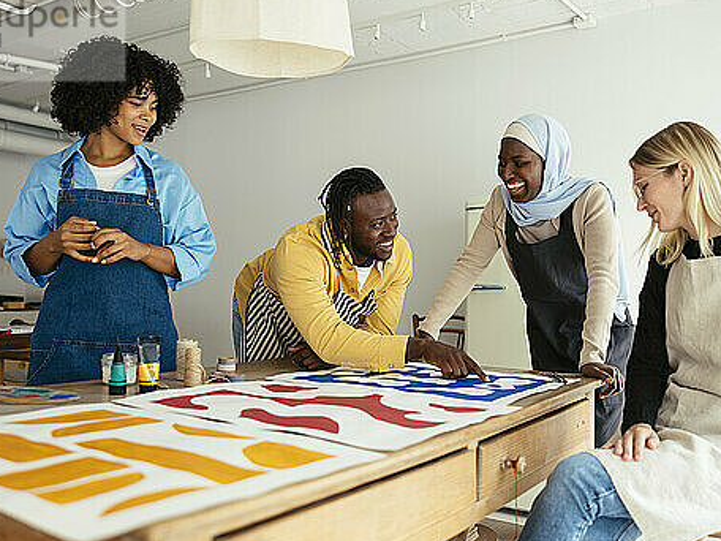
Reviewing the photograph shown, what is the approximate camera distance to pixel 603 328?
90.3 inches

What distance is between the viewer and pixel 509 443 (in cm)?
151

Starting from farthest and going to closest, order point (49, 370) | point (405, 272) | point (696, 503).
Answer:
point (405, 272) > point (49, 370) > point (696, 503)

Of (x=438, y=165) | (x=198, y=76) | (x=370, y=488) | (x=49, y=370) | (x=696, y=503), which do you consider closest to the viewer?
(x=370, y=488)

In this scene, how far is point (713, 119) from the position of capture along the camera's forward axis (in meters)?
4.31

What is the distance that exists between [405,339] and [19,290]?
21.9ft

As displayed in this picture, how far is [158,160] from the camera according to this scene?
2307mm

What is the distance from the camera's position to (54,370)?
212 centimetres

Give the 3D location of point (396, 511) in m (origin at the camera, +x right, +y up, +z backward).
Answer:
(0.05, -0.36, -1.11)

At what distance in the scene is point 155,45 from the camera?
5.54 m

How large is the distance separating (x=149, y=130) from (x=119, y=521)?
1853 millimetres

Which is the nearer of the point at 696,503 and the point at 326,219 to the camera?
the point at 696,503

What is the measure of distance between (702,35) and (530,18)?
1.02 metres

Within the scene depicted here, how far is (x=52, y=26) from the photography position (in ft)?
16.4

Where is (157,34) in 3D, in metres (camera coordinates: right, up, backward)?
(-1.43, 1.66, -5.27)

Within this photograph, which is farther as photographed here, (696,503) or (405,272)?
(405,272)

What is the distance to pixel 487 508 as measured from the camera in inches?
55.9

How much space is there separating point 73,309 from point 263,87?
15.3 feet

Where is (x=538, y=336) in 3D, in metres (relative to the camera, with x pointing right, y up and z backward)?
(0.64, -0.24, -2.69)

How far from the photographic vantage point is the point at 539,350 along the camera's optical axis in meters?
2.68

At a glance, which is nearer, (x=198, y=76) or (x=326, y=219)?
(x=326, y=219)

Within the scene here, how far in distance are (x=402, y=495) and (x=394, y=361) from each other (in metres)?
0.92

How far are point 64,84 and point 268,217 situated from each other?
4120mm
